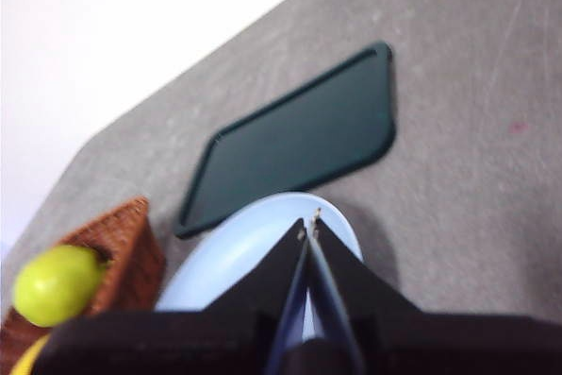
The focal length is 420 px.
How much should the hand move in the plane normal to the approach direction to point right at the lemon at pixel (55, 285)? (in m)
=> Go 0.24 m left and 0.20 m down.
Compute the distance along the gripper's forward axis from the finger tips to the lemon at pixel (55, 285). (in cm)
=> Roughly 23 cm ahead of the tips.
